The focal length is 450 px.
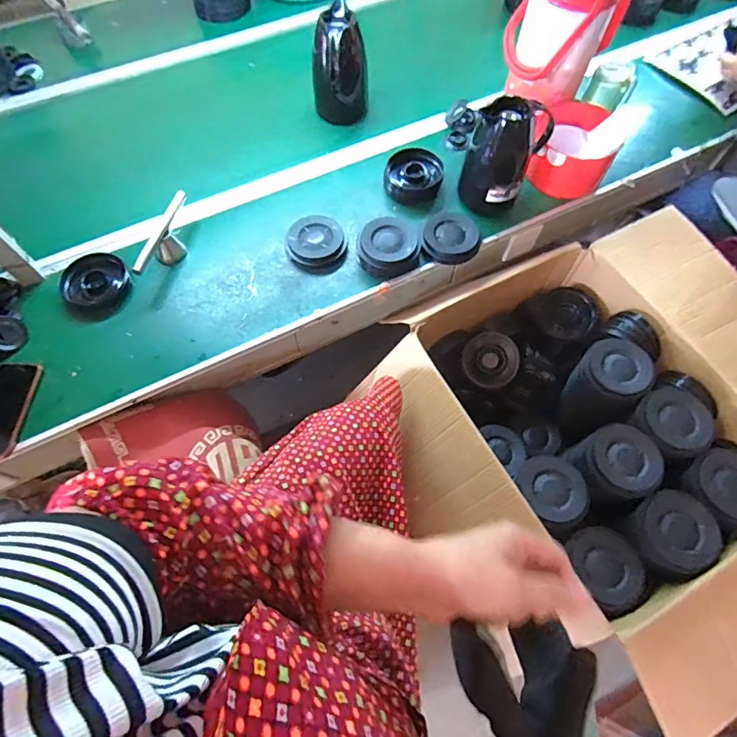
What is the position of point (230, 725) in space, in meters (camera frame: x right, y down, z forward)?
(-0.062, 0.159, 0.203)

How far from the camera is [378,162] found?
1061 millimetres

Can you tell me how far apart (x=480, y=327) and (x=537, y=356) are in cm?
14.3

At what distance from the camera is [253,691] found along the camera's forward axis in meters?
0.22

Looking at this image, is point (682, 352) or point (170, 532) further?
point (682, 352)

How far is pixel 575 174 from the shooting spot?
0.96 metres

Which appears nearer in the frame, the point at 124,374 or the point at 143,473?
the point at 143,473

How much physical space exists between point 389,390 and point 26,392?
62.8cm

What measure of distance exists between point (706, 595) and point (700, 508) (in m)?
0.13

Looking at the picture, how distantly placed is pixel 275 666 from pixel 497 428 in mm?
827

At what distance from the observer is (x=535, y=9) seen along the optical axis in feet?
2.84

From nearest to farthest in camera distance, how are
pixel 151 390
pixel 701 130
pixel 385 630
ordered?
pixel 385 630
pixel 151 390
pixel 701 130

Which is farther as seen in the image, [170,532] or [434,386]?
[434,386]

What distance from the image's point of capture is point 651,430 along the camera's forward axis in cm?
81.7

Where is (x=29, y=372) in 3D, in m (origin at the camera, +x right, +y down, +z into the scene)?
(-0.592, 0.007, 0.793)

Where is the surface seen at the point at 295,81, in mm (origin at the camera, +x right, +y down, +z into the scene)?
(-187, -734, 1163)

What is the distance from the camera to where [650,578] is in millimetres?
716

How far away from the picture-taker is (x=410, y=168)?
3.195ft

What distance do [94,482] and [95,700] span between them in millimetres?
170

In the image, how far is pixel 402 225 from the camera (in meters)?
0.93

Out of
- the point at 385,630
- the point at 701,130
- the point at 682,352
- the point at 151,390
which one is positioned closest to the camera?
the point at 385,630

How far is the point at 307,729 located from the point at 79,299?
2.883 feet

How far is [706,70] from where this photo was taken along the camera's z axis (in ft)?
3.80
